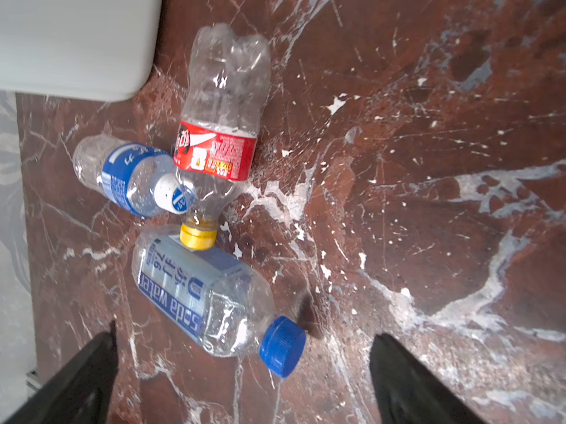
Toward the blue cap at (283,347): must the white cap at (166,193) shift left or right in the frame? Format: JSON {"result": "right"}
Does a 20 cm forward stroke of the gripper carry the fingertips past the yellow cap at (199,237)? Format: JSON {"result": true}
Which side of the yellow cap at (199,237) are the jaws on in the picture, left or right? Format: JSON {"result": "right"}
With the blue cap at (283,347) as the reference, is the yellow cap at (199,237) down or up on screen? Format: JSON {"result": "up"}
Compared to the blue cap at (283,347), which way vertically is the white cap at (166,193) in the image, down or up? Format: JSON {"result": "up"}
